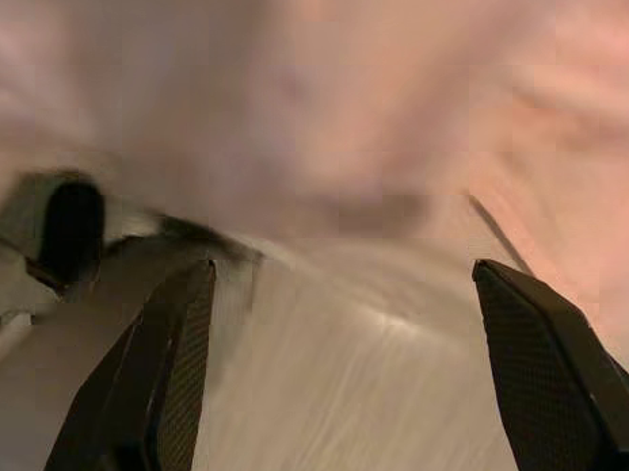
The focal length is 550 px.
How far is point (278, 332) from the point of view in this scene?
0.640 m

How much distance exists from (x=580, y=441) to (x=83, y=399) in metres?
0.066

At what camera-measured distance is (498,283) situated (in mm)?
103

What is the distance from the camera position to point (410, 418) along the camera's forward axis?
0.628m

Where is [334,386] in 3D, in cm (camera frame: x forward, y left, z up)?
(63.3, -2.2, -17.1)

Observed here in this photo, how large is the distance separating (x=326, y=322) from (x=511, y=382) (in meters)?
0.547

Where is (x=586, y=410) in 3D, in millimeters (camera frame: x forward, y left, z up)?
(73, -35, -23)

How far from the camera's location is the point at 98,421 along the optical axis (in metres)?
0.070

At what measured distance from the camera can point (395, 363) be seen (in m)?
0.631

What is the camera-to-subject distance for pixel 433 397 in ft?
2.052

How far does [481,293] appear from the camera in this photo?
111 mm

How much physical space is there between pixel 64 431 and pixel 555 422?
6.7 cm

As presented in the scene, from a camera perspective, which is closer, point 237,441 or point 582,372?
point 582,372

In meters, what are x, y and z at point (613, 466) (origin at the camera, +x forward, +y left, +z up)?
(0.069, -0.036, -0.028)

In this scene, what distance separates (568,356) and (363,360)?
1.862 ft

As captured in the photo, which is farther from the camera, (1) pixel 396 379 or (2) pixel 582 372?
(1) pixel 396 379

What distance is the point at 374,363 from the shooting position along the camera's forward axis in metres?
0.634

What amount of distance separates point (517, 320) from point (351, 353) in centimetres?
55.1

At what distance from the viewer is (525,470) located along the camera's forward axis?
8.9 cm

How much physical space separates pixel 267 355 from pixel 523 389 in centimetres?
57.3
